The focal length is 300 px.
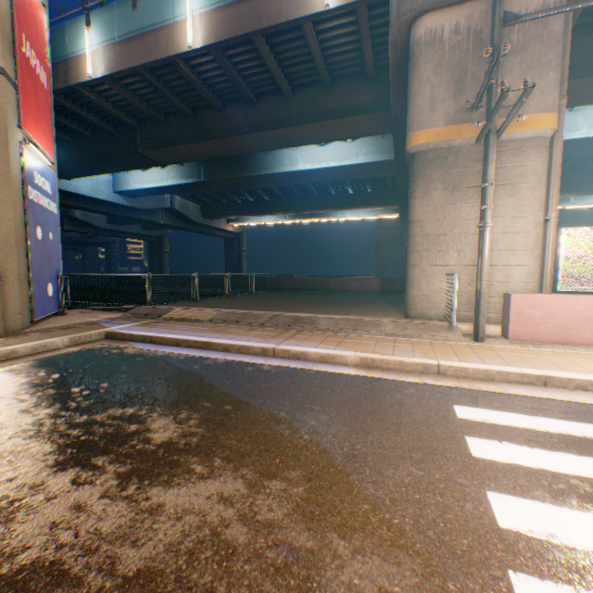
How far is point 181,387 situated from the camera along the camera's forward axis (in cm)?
418

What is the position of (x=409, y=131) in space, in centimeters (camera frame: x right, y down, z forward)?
(300, -441, 791)

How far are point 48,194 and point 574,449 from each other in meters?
12.4

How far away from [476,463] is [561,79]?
9.29 m

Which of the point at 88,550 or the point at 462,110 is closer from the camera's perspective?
the point at 88,550

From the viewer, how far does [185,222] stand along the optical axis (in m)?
34.1

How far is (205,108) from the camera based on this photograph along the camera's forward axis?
14508 millimetres

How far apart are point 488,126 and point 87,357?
859cm

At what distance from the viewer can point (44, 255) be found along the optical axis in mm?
8289

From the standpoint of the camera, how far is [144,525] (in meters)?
1.91

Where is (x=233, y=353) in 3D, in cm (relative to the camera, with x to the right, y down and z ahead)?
(-124, 113, 588)

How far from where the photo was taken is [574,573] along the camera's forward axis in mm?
1623

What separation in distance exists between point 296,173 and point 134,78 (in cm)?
966

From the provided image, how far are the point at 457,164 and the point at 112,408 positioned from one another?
28.8 feet

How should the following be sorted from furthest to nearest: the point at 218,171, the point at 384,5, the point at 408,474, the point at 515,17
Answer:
the point at 218,171 > the point at 384,5 > the point at 515,17 > the point at 408,474

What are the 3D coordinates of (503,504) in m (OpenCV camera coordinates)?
(1.47, 1.47, 2.10)

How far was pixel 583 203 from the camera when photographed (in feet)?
88.8

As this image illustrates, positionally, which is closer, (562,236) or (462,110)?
(562,236)

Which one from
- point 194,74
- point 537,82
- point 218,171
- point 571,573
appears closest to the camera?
point 571,573

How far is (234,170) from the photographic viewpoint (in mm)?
20266

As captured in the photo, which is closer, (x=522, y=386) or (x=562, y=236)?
(x=522, y=386)

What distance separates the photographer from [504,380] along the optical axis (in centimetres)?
438

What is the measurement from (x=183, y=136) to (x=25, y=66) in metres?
8.11
